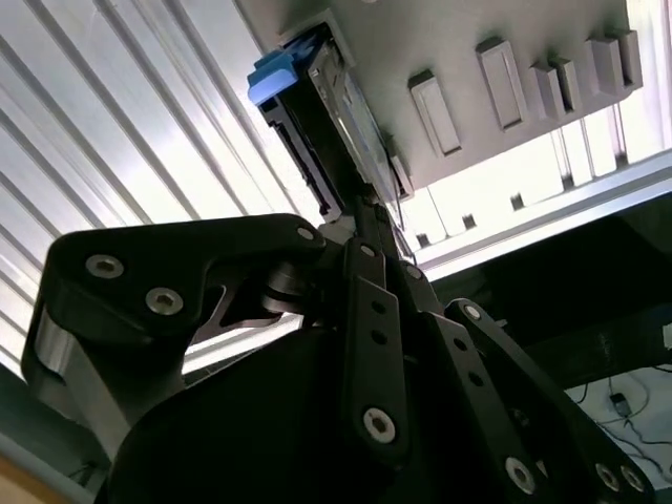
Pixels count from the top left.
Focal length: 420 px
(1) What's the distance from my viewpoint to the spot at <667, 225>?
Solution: 1.150 metres.
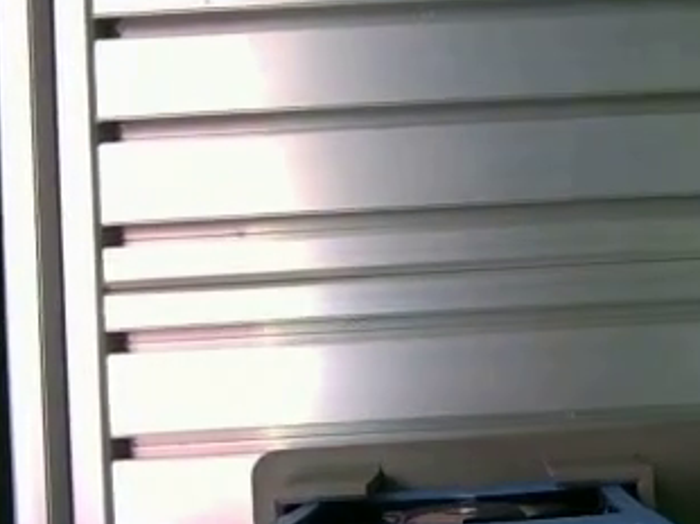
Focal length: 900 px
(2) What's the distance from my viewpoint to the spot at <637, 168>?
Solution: 0.330 metres.
